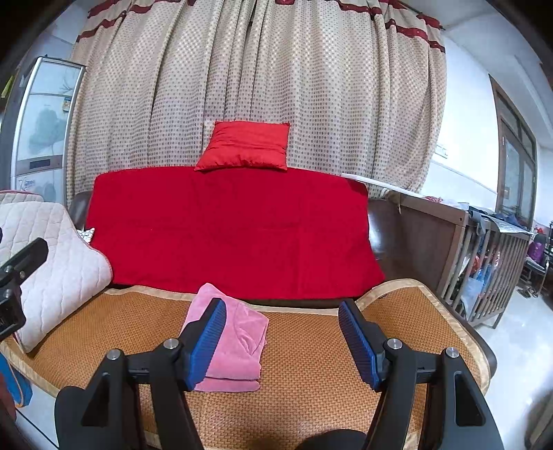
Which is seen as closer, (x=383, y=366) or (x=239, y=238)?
(x=383, y=366)

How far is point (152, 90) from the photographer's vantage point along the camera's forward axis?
79.8cm

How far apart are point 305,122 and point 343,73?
39.8 centimetres

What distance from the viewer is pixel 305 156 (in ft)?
3.373

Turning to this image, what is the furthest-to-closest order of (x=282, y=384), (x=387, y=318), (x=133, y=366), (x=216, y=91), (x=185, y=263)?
(x=216, y=91)
(x=185, y=263)
(x=387, y=318)
(x=282, y=384)
(x=133, y=366)

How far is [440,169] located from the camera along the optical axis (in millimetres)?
1123

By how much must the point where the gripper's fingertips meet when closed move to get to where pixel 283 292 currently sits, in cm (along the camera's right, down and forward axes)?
(1.2, 13.3, 59.5)

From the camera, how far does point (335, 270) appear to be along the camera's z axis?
0.759 meters

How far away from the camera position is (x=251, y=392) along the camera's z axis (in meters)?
0.360

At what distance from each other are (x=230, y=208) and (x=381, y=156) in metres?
0.861

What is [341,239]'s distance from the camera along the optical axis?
80.2cm

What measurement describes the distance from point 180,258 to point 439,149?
173.6 cm

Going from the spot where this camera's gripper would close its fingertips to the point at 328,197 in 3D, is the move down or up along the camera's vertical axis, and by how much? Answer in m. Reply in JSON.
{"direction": "up", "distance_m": 0.223}

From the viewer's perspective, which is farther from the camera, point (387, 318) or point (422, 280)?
point (422, 280)

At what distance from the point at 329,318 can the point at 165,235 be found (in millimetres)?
681

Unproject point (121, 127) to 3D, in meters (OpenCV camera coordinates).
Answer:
(-0.911, -0.670, 0.840)

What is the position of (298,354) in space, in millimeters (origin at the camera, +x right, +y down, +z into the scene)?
(47, 277, 482)

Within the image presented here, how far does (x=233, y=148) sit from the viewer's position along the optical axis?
2.835 ft

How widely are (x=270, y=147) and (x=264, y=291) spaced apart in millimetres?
637

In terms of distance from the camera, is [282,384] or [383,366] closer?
[383,366]

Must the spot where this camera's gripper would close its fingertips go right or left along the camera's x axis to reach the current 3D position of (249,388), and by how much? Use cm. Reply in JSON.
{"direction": "left", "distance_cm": 6.2}

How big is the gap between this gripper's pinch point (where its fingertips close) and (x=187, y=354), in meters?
0.069

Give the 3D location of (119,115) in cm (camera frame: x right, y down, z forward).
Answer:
(-92.6, -74.1, 80.3)

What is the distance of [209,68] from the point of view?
80.1cm

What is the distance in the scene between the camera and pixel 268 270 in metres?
0.744

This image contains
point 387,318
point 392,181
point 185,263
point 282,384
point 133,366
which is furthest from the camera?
point 392,181

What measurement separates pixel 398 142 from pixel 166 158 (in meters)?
1.349
